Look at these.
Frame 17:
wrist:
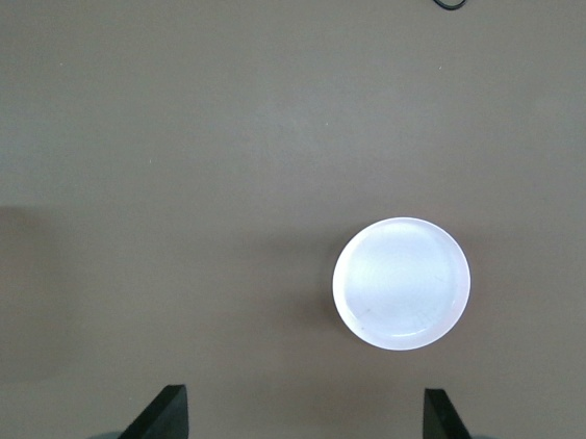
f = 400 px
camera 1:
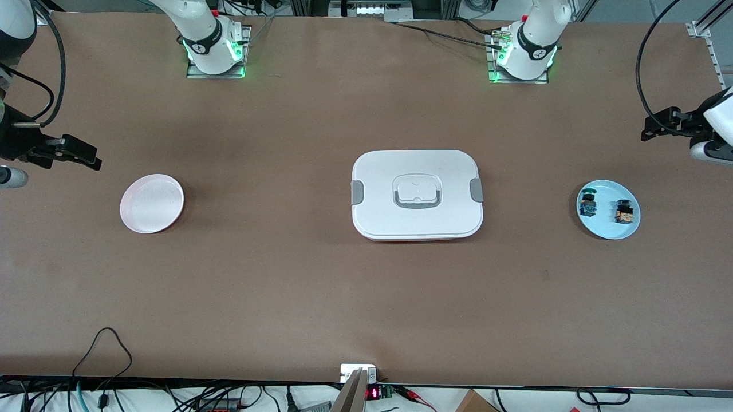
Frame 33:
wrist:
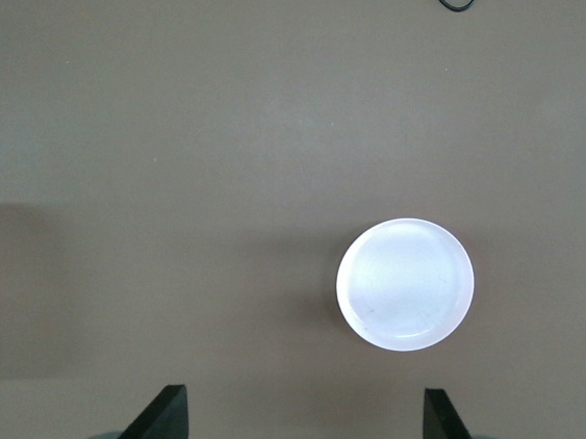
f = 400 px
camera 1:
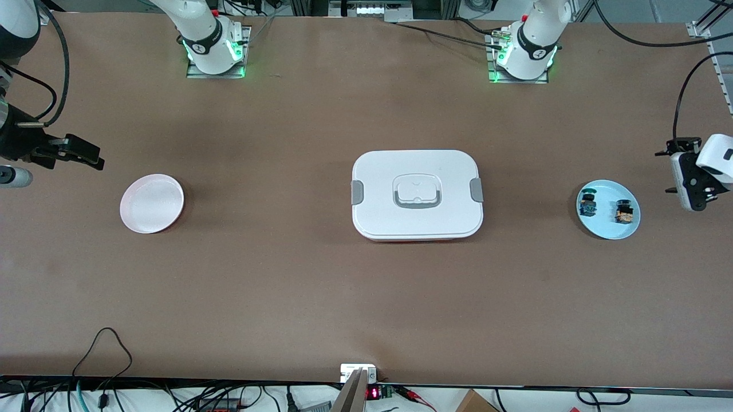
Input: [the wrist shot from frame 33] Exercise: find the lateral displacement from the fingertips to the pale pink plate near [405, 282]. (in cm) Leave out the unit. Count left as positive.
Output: -11.1
